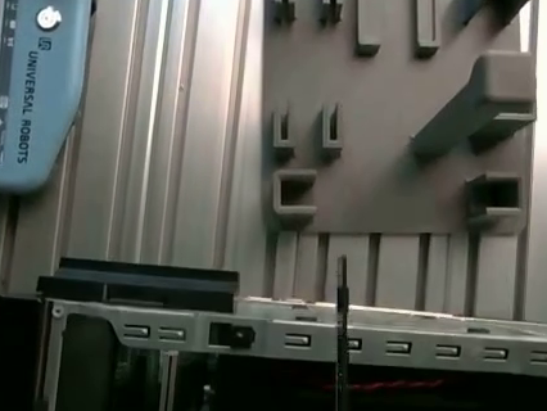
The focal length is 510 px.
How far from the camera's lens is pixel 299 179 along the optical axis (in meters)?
0.36

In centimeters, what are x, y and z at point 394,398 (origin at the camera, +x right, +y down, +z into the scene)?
(8.6, 13.8, 34.8)

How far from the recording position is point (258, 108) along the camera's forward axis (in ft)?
1.33

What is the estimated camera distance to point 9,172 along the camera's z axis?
363 millimetres

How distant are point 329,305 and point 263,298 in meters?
0.05

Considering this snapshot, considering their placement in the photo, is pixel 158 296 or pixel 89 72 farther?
pixel 89 72

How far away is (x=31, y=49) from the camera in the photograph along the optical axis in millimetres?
375

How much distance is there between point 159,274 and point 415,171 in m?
0.23

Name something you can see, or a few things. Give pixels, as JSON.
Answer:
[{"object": "ram", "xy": [342, 347]}]

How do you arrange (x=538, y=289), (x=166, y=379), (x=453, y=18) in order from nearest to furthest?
(x=166, y=379), (x=538, y=289), (x=453, y=18)

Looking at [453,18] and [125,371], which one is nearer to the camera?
[125,371]

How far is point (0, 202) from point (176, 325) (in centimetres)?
24.8

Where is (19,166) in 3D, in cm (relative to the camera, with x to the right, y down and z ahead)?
(-17.3, -2.6, 36.4)

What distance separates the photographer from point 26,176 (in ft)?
1.19

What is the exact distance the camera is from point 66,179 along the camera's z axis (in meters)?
0.40

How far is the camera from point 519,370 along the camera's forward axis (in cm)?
21.3

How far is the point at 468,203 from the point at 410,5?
164 mm

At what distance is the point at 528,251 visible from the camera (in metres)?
0.39
